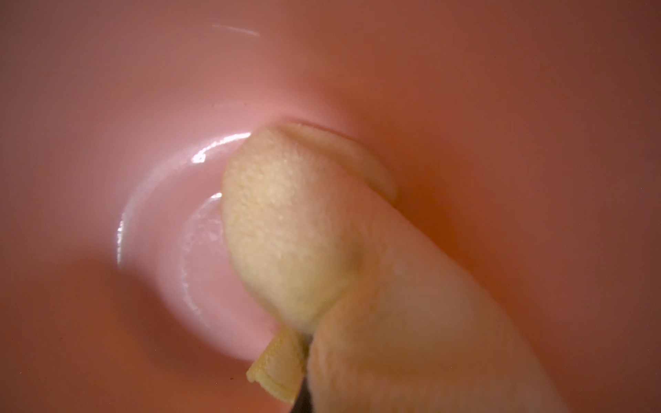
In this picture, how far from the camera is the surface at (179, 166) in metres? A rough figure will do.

approx. 0.11m

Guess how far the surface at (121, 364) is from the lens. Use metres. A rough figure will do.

approx. 0.11m

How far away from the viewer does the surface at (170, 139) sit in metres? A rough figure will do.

approx. 0.10m

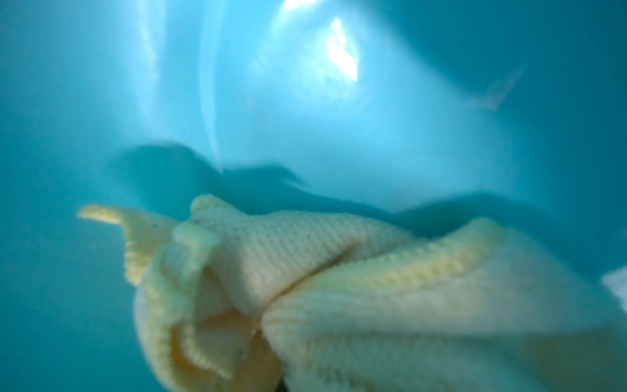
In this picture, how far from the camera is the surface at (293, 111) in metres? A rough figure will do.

approx. 0.07m

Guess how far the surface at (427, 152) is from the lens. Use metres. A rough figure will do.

approx. 0.07m

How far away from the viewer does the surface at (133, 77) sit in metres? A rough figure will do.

approx. 0.07m

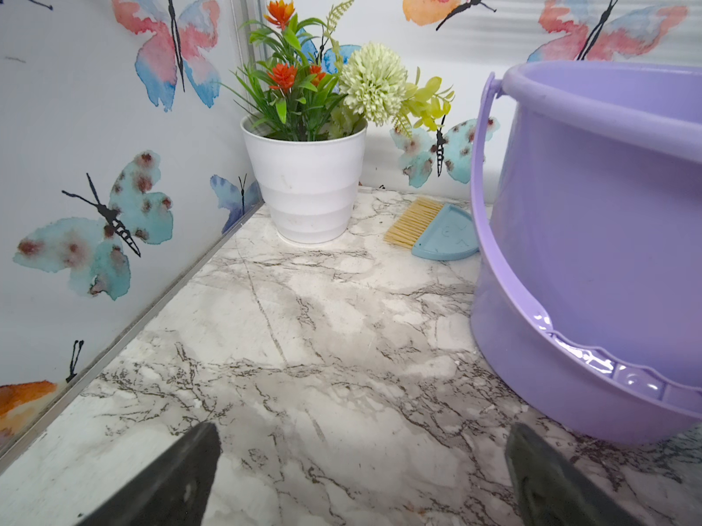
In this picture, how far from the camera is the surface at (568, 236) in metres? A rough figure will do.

approx. 0.13m

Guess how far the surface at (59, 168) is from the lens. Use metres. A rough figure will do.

approx. 0.24m

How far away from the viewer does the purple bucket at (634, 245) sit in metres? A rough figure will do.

approx. 0.11m

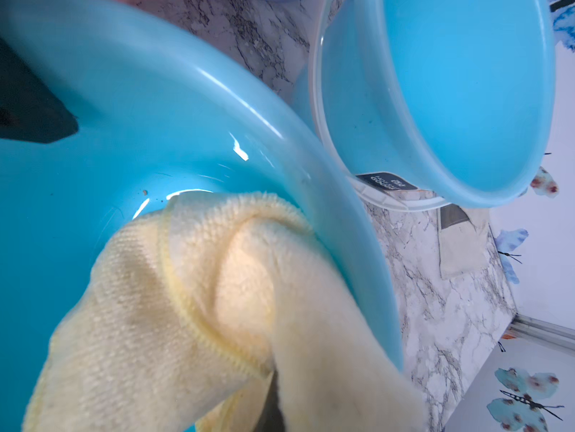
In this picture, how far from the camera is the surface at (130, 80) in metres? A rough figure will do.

approx. 0.08m

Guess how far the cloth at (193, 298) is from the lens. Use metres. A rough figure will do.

approx. 0.07m

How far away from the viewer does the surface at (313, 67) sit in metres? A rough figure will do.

approx. 0.14m

